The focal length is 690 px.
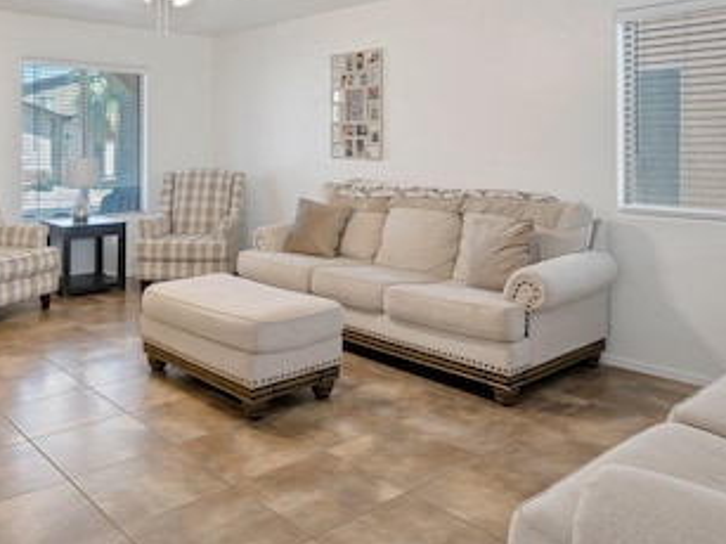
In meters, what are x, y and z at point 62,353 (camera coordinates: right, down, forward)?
(-1.84, 0.48, 4.18)

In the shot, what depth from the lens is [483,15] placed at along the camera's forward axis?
4.54 m

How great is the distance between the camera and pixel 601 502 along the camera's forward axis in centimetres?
143

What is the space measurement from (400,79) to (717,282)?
2.55 m

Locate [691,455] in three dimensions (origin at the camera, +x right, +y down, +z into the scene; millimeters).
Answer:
(864, 471, 1975)

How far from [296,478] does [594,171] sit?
2581mm

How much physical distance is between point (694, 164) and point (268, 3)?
3.24m

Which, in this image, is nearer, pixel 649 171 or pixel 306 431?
pixel 306 431

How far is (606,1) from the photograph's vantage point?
13.1ft

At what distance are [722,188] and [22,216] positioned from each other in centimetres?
527

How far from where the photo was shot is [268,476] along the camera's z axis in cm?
277

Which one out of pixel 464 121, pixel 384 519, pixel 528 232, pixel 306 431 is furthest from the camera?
pixel 464 121

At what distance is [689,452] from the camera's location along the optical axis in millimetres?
1988

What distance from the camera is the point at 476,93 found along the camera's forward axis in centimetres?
466

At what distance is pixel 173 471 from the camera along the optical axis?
2.76 m

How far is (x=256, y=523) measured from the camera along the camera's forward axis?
243 centimetres

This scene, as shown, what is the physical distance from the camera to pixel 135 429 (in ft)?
10.3

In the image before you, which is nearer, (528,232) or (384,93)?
(528,232)

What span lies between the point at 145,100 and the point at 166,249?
1.70m

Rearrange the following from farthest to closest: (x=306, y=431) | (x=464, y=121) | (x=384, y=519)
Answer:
(x=464, y=121) → (x=306, y=431) → (x=384, y=519)

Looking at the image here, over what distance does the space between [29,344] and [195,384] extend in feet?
4.49

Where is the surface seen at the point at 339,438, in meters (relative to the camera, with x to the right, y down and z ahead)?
(-0.12, 0.71, 3.15)

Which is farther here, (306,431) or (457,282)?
(457,282)
